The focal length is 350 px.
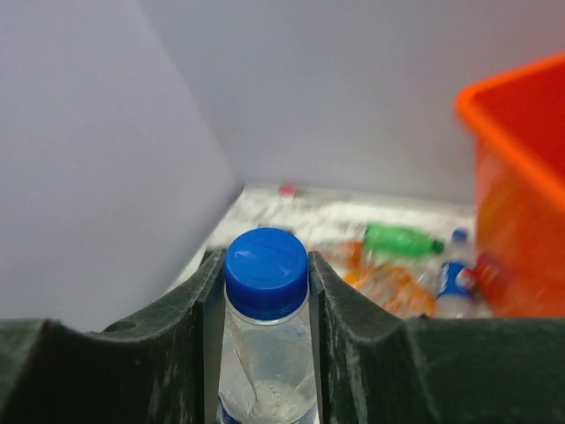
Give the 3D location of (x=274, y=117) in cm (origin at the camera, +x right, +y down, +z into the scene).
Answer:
(-2.7, -23.7, 85.0)

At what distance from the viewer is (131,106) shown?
784mm

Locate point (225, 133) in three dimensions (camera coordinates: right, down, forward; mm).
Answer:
(-169, -228, 976)

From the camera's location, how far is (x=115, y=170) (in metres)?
0.769

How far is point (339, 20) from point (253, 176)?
54.2 cm

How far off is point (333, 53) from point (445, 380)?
27.89 inches

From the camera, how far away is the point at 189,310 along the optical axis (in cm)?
8.6

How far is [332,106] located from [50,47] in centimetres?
55.5

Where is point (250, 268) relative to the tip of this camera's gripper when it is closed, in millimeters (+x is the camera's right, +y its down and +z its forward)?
(-7, 0, -26)

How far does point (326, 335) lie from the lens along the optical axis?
89 millimetres

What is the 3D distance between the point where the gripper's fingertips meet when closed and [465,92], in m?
0.389

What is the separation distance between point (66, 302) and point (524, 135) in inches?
33.99

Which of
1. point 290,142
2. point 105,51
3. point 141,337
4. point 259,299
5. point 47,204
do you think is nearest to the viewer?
point 141,337

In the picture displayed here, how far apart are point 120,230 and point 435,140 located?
71.7 centimetres

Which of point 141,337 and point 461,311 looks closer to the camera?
point 141,337

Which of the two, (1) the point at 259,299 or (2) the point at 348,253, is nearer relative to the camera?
(1) the point at 259,299

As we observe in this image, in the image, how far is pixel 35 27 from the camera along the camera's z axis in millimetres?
612

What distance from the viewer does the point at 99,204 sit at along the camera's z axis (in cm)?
74.7

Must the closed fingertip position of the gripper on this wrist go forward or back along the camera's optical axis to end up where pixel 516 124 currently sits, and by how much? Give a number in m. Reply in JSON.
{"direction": "forward", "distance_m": 0.292}

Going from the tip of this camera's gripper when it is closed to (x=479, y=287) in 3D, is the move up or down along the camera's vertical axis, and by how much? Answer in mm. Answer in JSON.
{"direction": "down", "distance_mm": 106}

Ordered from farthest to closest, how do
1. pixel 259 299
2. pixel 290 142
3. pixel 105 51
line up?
pixel 290 142
pixel 105 51
pixel 259 299

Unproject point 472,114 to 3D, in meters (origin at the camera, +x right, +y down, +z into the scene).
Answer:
(0.210, -0.112, 0.383)

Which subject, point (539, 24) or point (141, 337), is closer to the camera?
point (141, 337)

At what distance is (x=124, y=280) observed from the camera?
819mm

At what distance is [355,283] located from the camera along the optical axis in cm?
64.9

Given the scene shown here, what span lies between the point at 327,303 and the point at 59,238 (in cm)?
75.5

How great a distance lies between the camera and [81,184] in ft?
2.329
